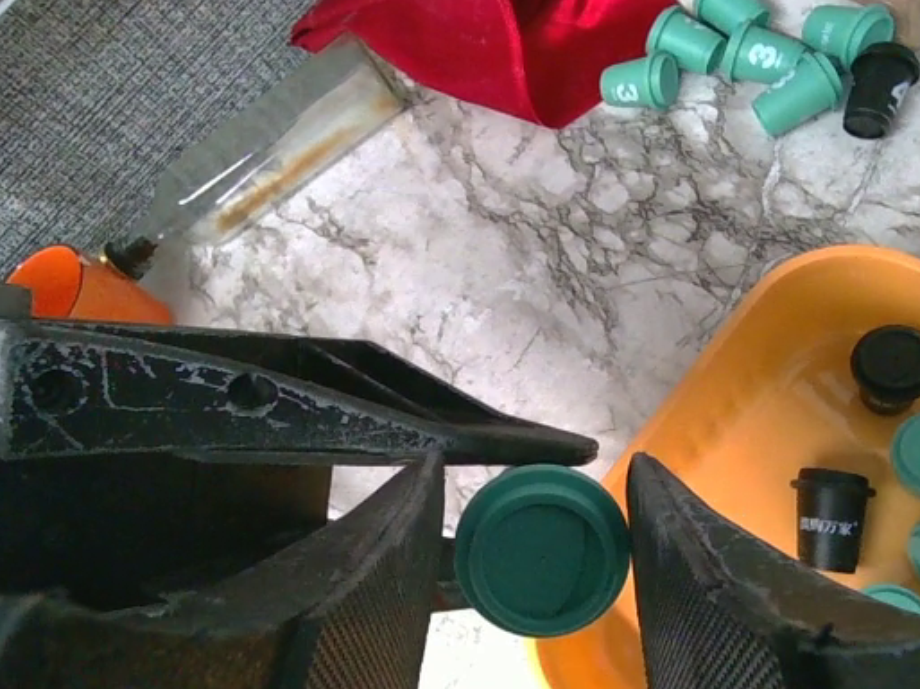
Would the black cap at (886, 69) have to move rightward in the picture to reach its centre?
No
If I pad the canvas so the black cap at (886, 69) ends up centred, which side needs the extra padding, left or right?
Right
